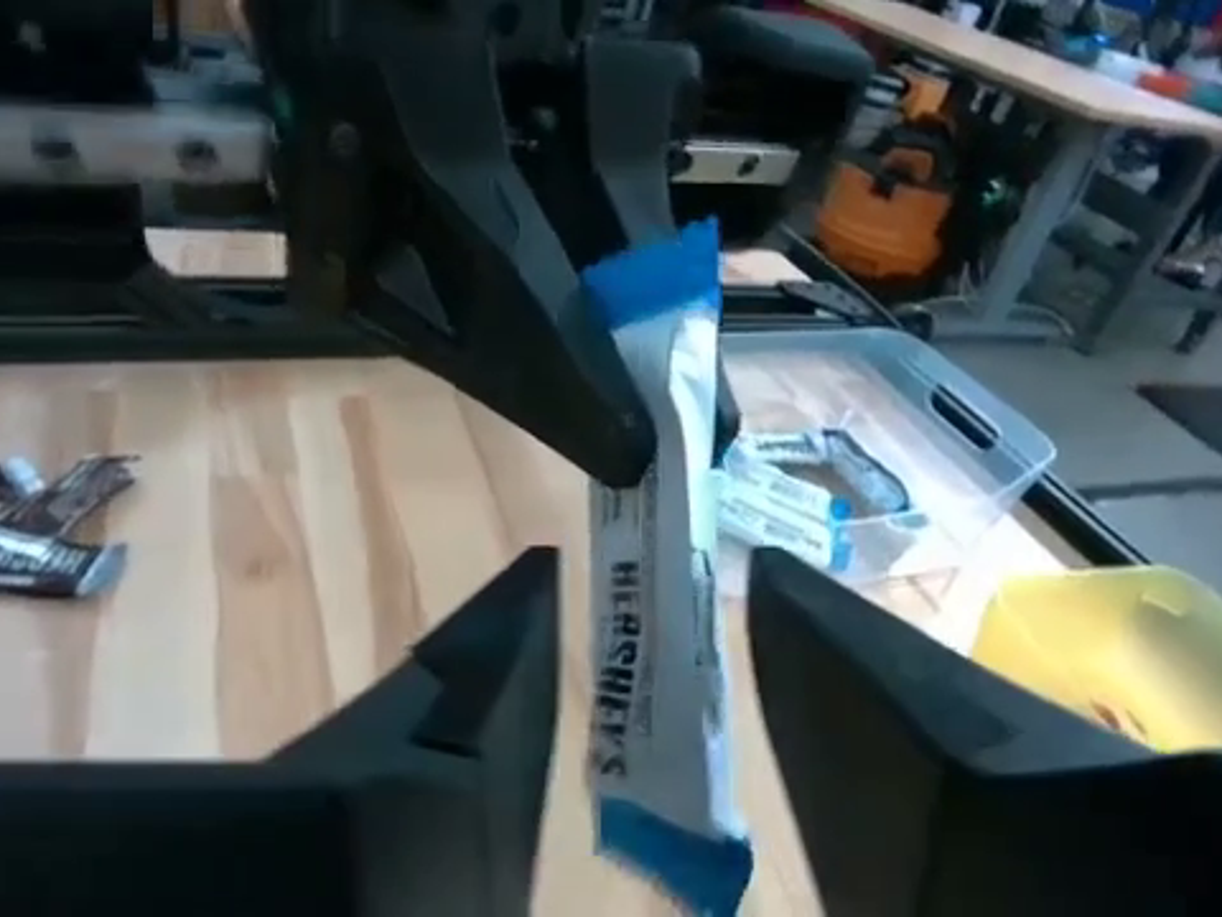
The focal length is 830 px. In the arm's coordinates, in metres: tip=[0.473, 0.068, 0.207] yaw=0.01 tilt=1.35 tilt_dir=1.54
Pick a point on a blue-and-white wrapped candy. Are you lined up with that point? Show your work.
Blue-and-white wrapped candy: at (653, 612)
Going straight down, the gripper lands at: (676, 595)
Error right in the image ≈ -0.003 m
Error up in the image ≈ -0.001 m
Image right, in the arm's axes = (cos(yaw), sin(yaw)) = (cos(0.01), sin(0.01)) = (1.000, 0.010)
Image up, in the arm's axes = (-sin(yaw), cos(yaw)) = (-0.010, 1.000)
Move = error right · image right + error up · image up = -0.003 · (1.000, 0.010) + (-0.001) · (-0.010, 1.000) = (-0.003, -0.001) m
New position = tip + move = (0.473, 0.068) + (-0.003, -0.001) = (0.470, 0.067) m
Length of the move = √((-0.003)² + (-0.001)²) = 0.003 m
Lined up (within 0.02 m)? 0.003 < 0.02, so yes
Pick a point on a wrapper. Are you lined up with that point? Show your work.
Wrapper: at (640, 291)
Going straight down, the gripper lands at: (676, 595)
Error right in the image ≈ -0.009 m
Error up in the image ≈ 0.032 m
Image right, in the arm's axes = (cos(yaw), sin(yaw)) = (cos(0.01), sin(0.01)) = (1.000, 0.010)
Image up, in the arm's axes = (-sin(yaw), cos(yaw)) = (-0.010, 1.000)
Move = error right · image right + error up · image up = -0.009 · (1.000, 0.010) + 0.032 · (-0.010, 1.000) = (-0.009, 0.032) m
New position = tip + move = (0.473, 0.068) + (-0.009, 0.032) = (0.464, 0.100) m
Length of the move = √((-0.009)² + 0.032²) = 0.033 m
Lined up (within 0.02 m)? 0.033 ≥ 0.02, so no
